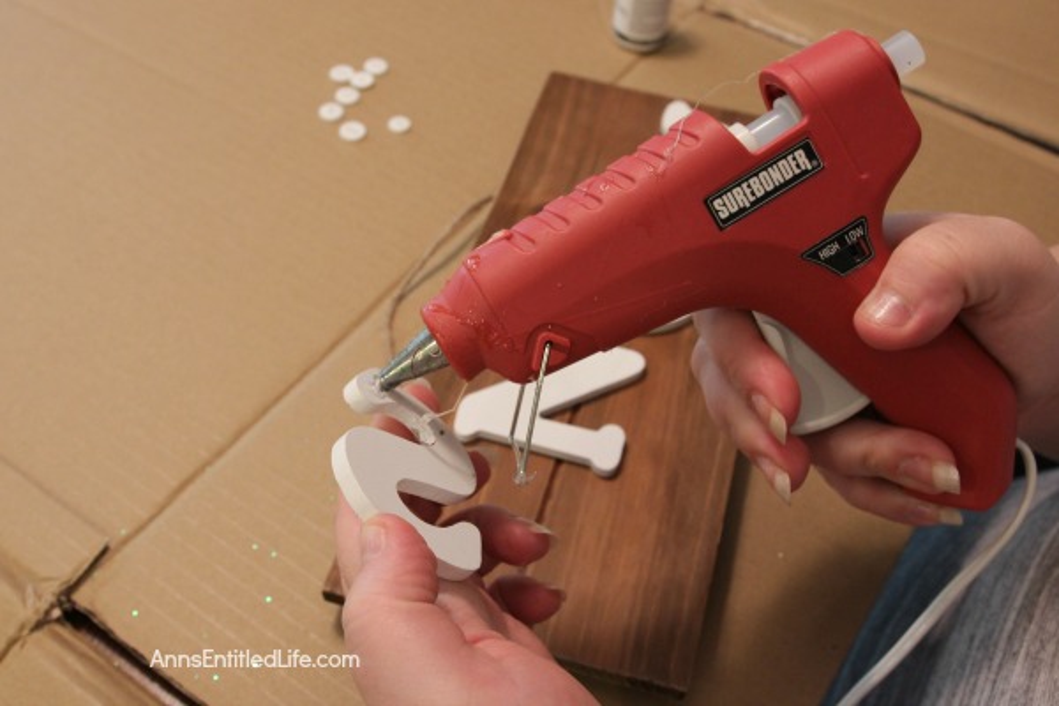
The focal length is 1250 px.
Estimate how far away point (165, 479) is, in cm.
53.8
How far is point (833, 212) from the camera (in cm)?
38.2
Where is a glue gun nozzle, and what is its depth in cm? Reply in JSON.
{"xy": [413, 362], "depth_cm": 38.4}
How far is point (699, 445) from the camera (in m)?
0.53
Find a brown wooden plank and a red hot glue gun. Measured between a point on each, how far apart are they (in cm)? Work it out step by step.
Brown wooden plank: at (664, 456), depth ≈ 52.5 cm
Red hot glue gun: at (735, 255), depth ≈ 38.1 cm
Offset in the image plane ≈ 7.3 cm
Depth offset = 52.5 − 38.1 = 14.4 cm
Distance = √(offset in the image plane² + depth offset²) = √(7.3² + 14.4²) = 16.1 cm
